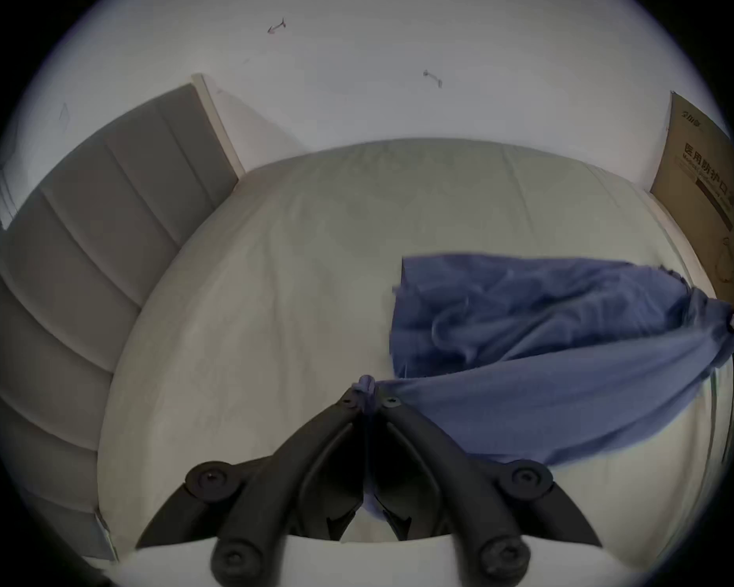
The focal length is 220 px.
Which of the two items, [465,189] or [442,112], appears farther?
[442,112]

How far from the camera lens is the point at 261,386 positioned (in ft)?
0.54

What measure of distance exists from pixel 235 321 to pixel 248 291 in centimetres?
3.9

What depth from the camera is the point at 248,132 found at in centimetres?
47.5

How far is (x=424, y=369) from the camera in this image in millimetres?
155

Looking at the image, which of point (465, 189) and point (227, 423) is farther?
point (465, 189)

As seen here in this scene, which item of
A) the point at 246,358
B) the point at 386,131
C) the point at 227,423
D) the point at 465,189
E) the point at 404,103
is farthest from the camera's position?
the point at 386,131

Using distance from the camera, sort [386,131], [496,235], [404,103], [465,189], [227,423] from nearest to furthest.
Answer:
[227,423] → [496,235] → [465,189] → [404,103] → [386,131]

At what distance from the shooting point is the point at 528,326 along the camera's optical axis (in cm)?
15.2

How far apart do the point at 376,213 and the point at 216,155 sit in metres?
0.53

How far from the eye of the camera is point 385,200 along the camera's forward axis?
0.966 feet

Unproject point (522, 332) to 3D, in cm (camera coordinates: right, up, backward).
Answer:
(12.6, -3.2, -15.1)

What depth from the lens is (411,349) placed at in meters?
0.16

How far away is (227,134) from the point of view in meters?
0.47

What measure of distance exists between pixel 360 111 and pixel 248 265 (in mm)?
463

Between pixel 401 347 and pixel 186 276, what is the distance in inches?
13.95

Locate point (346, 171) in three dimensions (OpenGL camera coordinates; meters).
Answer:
(-0.039, 0.230, -0.383)

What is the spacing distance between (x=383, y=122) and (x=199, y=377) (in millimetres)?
615

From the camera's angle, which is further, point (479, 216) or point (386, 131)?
point (386, 131)

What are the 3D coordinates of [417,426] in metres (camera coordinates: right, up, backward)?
(0.018, -0.048, -0.070)

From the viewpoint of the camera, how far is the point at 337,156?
17.86 inches

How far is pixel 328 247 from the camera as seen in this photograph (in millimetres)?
253

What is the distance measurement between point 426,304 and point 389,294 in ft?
0.11
